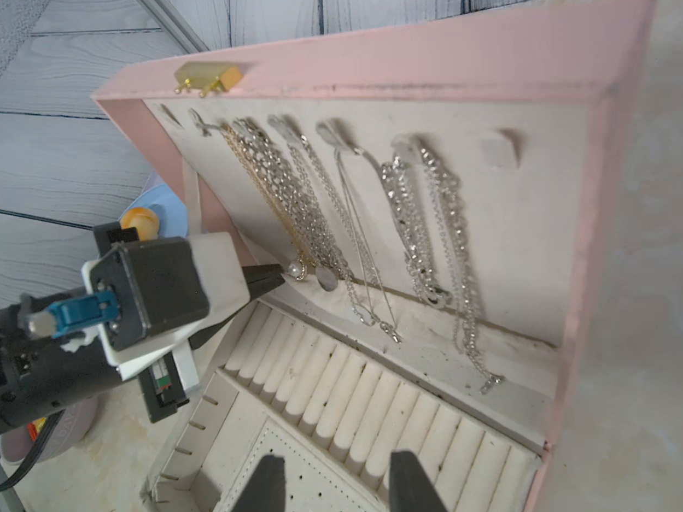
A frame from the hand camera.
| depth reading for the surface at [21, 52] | 54.9 cm |
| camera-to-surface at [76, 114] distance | 60.1 cm |
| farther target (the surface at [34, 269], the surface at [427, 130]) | the surface at [34, 269] |
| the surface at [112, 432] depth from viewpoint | 43.1 cm |
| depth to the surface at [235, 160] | 19.0 cm |
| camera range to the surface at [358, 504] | 26.3 cm |
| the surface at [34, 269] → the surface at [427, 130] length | 72.6 cm |
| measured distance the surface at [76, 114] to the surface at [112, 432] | 48.0 cm |
